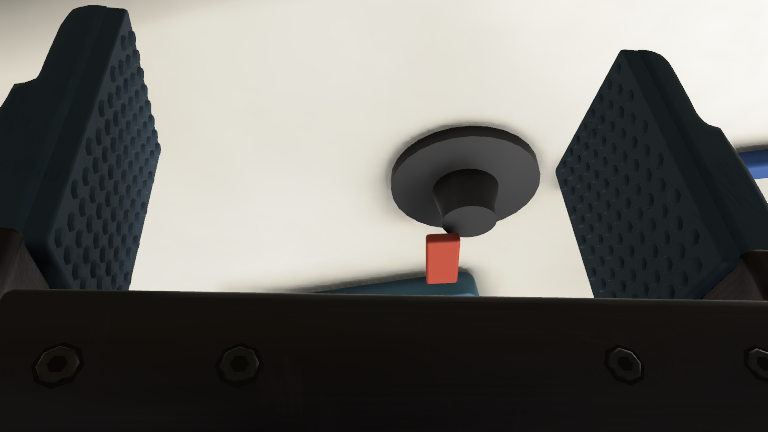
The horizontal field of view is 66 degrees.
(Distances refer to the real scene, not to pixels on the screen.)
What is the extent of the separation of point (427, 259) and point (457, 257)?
0.059ft

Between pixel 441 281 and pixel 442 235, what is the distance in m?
0.046

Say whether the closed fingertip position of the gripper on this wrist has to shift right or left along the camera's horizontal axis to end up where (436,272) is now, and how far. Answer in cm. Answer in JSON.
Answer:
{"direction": "right", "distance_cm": 3.4}

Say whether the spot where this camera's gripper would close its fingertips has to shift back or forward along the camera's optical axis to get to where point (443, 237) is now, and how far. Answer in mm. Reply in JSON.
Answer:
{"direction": "forward", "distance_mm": 216}

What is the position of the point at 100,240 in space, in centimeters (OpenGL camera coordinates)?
(-4.5, -0.4, -9.5)

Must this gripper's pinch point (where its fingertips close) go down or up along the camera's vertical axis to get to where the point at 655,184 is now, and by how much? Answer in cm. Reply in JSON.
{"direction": "down", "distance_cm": 1.9}

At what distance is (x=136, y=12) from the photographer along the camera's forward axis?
272mm

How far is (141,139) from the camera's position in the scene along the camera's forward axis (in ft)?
0.384

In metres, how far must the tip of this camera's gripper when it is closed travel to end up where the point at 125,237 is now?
0.058

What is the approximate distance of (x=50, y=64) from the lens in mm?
95

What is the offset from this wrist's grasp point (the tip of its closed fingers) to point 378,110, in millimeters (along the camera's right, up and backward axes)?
(-1, 32, -190)

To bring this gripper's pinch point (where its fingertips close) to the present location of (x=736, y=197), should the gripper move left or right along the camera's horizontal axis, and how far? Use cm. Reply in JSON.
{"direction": "right", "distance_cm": 5.9}

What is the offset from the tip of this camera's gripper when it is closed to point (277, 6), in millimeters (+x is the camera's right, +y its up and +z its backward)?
(-46, 69, -138)

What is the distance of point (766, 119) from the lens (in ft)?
1.080

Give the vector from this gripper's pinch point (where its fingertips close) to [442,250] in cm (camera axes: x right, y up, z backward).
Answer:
(3.6, -4.5, -22.2)

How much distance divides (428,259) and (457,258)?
1.7 cm

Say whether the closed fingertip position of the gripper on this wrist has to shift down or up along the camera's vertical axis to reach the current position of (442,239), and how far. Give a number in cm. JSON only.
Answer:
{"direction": "down", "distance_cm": 3.8}

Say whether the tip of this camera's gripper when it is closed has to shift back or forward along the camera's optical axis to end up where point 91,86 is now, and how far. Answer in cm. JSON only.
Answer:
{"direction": "back", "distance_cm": 3.5}

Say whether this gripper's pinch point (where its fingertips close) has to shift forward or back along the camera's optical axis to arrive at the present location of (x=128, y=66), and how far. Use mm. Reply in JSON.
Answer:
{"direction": "back", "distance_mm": 21}

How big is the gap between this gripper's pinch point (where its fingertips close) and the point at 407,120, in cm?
19.9
